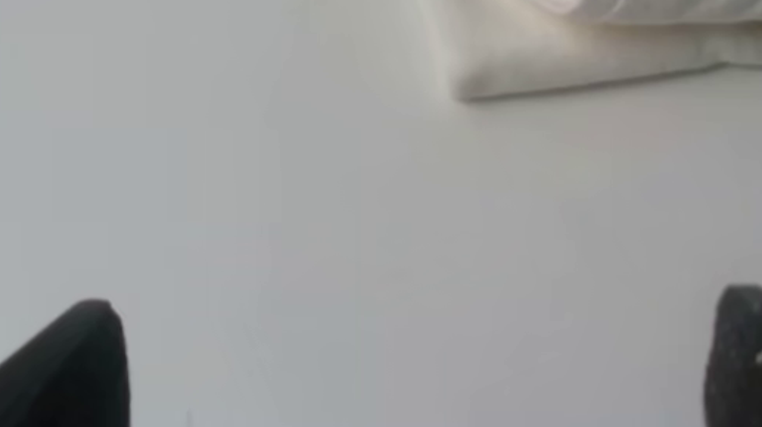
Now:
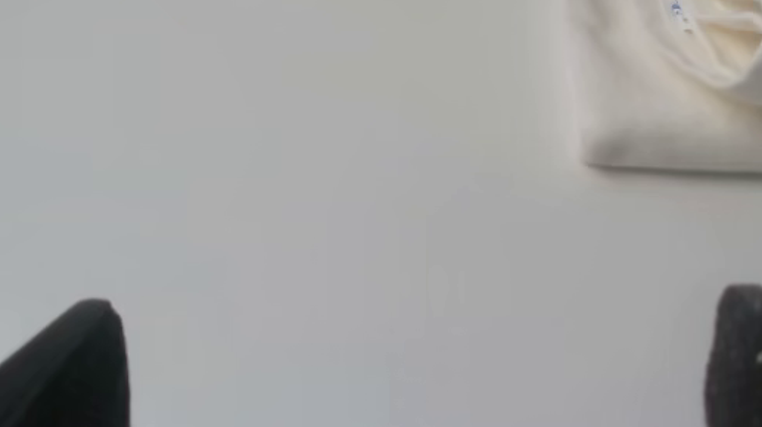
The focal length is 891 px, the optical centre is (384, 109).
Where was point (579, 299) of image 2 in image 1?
[464, 225]
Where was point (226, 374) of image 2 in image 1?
[146, 355]
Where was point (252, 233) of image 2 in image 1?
[150, 217]
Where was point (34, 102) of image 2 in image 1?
out of view
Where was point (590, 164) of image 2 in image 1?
[460, 99]
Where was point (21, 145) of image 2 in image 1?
out of view
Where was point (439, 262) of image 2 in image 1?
[333, 214]
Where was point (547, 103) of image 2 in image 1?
[413, 46]
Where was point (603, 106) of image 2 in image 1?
[462, 43]
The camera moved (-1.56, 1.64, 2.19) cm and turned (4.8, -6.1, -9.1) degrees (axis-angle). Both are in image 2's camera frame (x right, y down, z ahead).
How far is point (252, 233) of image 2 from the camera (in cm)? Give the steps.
In image 1: (150, 217)
Lens distortion: small
Corrected for the turn = (150, 217) rotated by (-4.8, 6.1, 9.1) degrees = (227, 259)
Shift in y = 259 − 233 = 26 px
Pixels from centre = 259 − 109 = 150 px
Depth = (focal length × move down − pixels from centre × move ahead) / shift = (891 × 1.64 − 150 × 2.19) / 26 = (1461.24 − 328.5) / 26 = 1132.74 / 26 = 43.6 cm
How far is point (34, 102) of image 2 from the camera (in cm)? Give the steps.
In image 1: out of view, so can't triangulate
Estimated depth ≈ 49.2 cm
